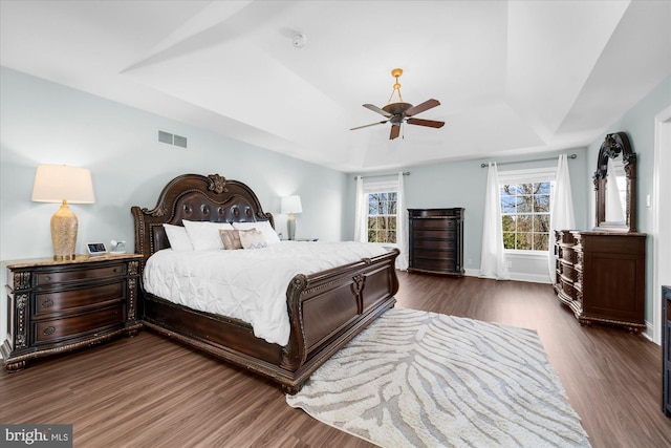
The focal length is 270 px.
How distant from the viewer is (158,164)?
3.63 metres

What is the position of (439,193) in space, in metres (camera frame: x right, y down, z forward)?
(2.49, -0.73, 6.55)

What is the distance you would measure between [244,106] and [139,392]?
10.8ft

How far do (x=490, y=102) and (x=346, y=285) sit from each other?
13.2 ft

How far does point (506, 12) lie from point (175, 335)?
4.34m

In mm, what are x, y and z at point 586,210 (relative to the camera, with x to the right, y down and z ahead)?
(4674, -254, 5109)

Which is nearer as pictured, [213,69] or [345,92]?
[213,69]

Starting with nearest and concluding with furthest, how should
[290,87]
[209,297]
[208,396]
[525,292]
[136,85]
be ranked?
[208,396], [209,297], [136,85], [290,87], [525,292]

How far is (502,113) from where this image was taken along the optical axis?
15.9 feet

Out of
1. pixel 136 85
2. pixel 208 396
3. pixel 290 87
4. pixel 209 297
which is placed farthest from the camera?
pixel 290 87

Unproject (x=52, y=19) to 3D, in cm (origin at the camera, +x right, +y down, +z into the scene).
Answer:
(-218, -158, 212)

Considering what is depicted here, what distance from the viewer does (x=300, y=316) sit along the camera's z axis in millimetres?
1941

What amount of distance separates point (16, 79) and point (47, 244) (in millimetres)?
1594

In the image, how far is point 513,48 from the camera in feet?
9.55

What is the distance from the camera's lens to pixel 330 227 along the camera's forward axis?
23.6 feet

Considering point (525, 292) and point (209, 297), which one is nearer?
point (209, 297)

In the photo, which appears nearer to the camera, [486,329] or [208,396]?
[208,396]

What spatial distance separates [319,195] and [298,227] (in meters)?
1.12

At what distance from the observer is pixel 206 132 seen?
13.7 feet

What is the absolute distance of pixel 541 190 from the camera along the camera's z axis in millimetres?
5688

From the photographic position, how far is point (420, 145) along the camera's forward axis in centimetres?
601

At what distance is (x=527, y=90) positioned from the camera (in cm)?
356

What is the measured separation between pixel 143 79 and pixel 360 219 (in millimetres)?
5618
